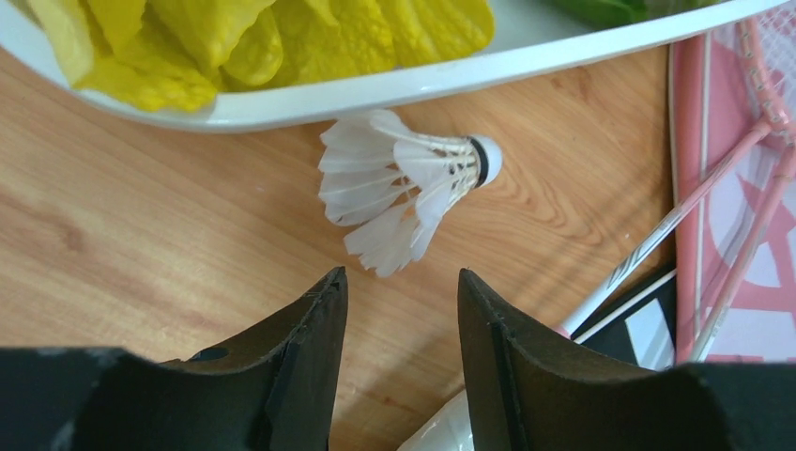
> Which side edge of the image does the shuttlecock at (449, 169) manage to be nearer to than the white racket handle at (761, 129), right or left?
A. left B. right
A
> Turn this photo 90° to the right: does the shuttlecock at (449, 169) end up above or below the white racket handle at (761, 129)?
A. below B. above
B
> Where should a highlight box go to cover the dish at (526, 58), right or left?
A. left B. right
B
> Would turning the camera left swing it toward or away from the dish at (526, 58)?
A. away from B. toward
A
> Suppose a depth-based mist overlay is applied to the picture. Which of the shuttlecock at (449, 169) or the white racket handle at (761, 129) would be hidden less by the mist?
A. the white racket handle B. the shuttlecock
B
